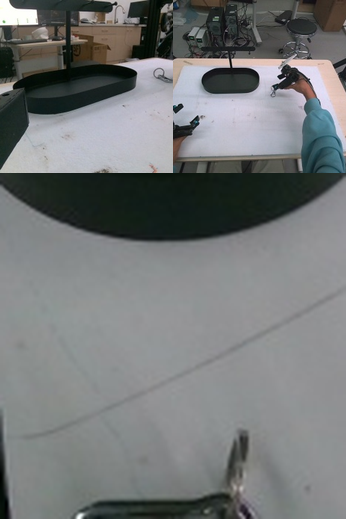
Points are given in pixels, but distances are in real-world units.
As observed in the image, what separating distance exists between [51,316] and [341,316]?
8.1cm

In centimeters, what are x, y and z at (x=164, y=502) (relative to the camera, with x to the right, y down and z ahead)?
(-0.2, 3.9, 15.6)

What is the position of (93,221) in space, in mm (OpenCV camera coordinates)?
(-23, -36, 191)

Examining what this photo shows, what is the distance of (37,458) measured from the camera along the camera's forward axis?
165mm

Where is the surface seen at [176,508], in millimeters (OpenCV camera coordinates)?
(1, 40, 155)

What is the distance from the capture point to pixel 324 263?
19.0cm

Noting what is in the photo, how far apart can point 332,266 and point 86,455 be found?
0.089 meters

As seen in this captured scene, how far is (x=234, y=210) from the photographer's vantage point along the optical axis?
0.182 m

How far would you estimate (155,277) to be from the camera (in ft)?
0.619

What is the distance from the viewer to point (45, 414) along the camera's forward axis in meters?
0.171

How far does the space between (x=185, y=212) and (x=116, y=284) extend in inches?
1.09

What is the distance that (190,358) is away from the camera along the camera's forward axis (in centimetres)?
17.7

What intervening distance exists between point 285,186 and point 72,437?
8.9 centimetres

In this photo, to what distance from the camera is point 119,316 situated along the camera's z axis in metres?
0.183

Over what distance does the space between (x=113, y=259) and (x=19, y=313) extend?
32 millimetres

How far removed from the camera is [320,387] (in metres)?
0.172

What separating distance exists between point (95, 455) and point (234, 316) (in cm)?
5.5

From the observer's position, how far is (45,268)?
19.1cm
